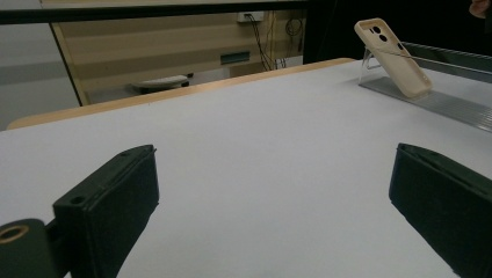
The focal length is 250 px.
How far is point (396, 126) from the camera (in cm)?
34.4
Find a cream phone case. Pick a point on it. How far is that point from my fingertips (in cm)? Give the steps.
Where the fingertips would meet: at (267, 155), depth ≈ 11.4 cm
Cream phone case: at (411, 79), depth ≈ 44.4 cm
Ahead = object depth - fingertip depth = 44.4 - 11.4 = 33.0 cm
Right of the fingertips ≈ 28.3 cm
Down from the fingertips ≈ -11.4 cm
Straight-line distance = √(ahead² + right² + down²) = √(33.0² + 28.3² + (-11.4)²) = 44.9 cm
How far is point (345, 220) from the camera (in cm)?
20.7
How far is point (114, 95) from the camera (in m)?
1.704
